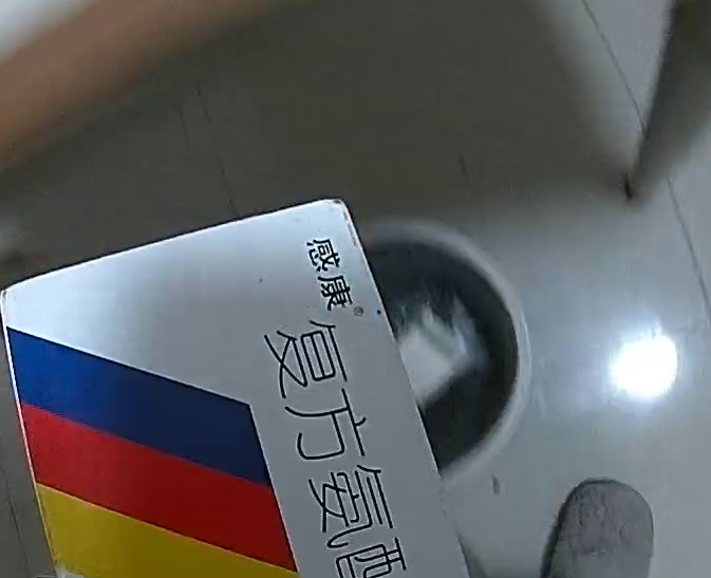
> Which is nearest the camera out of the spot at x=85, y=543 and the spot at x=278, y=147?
From the camera's viewpoint, the closer of the spot at x=85, y=543 and the spot at x=278, y=147 is the spot at x=85, y=543.
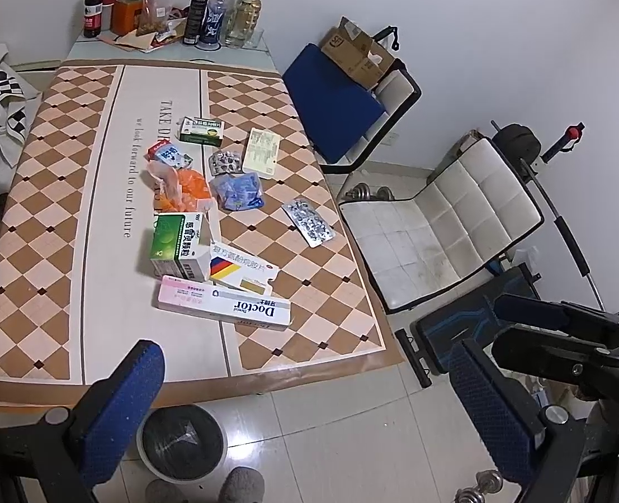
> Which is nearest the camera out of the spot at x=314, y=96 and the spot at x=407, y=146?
From the camera's viewpoint, the closer of the spot at x=314, y=96 and the spot at x=407, y=146 is the spot at x=314, y=96.
